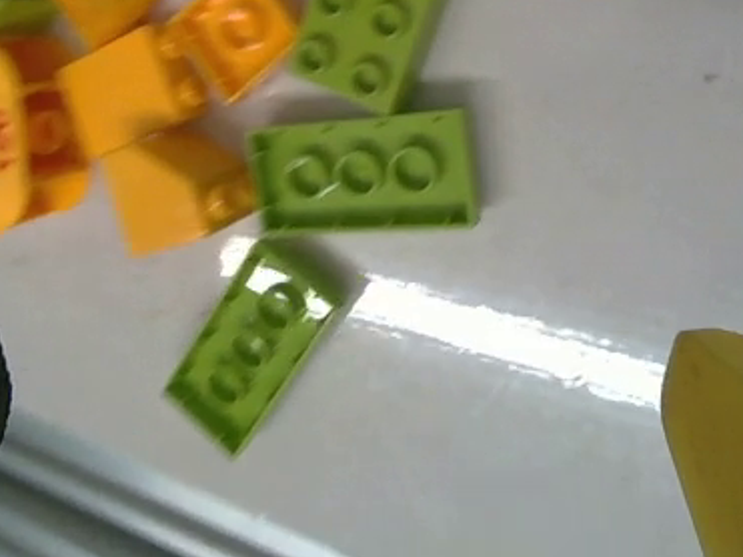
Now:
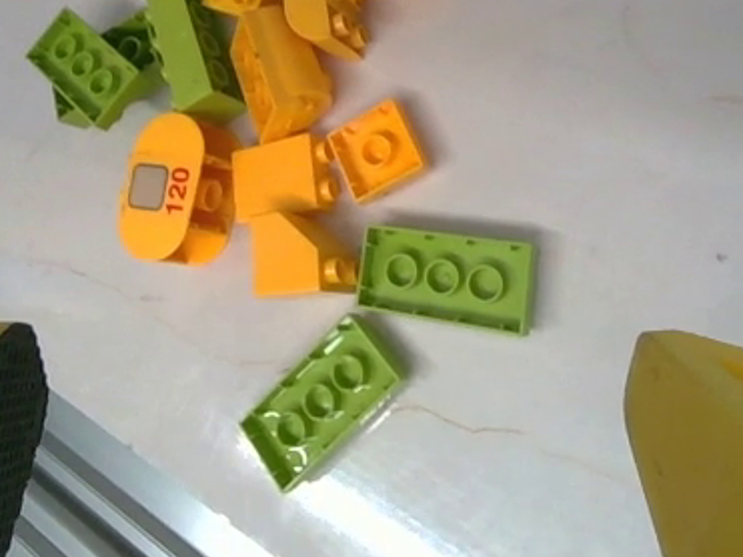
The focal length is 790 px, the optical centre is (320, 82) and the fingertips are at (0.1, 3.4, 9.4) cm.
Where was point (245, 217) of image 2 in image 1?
[98, 151]
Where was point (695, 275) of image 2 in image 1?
[680, 105]
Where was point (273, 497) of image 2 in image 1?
[226, 464]
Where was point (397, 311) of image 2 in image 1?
[314, 227]
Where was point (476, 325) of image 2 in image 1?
[415, 224]
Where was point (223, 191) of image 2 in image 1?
[65, 119]
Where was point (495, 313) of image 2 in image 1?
[434, 202]
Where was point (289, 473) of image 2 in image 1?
[237, 433]
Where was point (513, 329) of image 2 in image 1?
[461, 219]
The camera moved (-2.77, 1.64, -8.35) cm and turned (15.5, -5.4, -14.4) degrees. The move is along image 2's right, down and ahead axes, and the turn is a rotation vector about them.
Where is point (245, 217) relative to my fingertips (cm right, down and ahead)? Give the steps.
Match in image 1: (98, 151)
Lens distortion: small
Corrected for the turn = (98, 151) rotated by (-15.5, 5.4, 14.4) degrees = (129, 319)
Shift in x = 129 − 245 = -116 px
Pixels from centre = 129 − 320 = -191 px
Depth = (focal length × move right − pixels from centre × move ahead) ÷ shift = (790 × (-2.77) − (-191) × (-8.35)) ÷ (-116) = (-2188.3 − 1594.85) ÷ (-116) = -3783.15 ÷ (-116) = 32.6 cm
Right of the camera = (x − centre x) × depth ÷ focal length = (245 − 320) × 32.6 ÷ 790 = -3.1 cm
Down from the camera = (y − centre y) × depth ÷ focal length = (217 − 82) × 32.6 ÷ 790 = 5.6 cm
From the fingertips = (right, down, depth) − fingertips = (-3.1, 5.6, 32.6) − (0.1, 3.4, 9.4) = (-3.2, 2.2, 23.2) cm
Would closing now pinch that exact spot? no
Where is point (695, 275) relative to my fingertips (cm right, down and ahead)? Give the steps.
Match in image 1: (680, 105)
Lens distortion: small
Corrected for the turn = (680, 105) rotated by (-15.5, 5.4, 14.4) degrees = (753, 443)
Shift in y = 443 − 275 = 168 px
Pixels from centre = 443 − 82 = 361 px
Depth = (focal length × move down − pixels from centre × move ahead) ÷ shift = (790 × 1.64 − 361 × (-8.35)) ÷ 168 = (1295.6 − (-3014.35)) ÷ 168 = 4309.95 ÷ 168 = 25.7 cm
Right of the camera = (x − centre x) × depth ÷ focal length = (695 − 320) × 25.7 ÷ 790 = 12.2 cm
Down from the camera = (y − centre y) × depth ÷ focal length = (275 − 82) × 25.7 ÷ 790 = 6.3 cm
From the fingertips = (right, down, depth) − fingertips = (12.2, 6.3, 25.7) − (0.1, 3.4, 9.4) = (12.1, 2.9, 16.3) cm
Would closing now pinch that exact spot? no
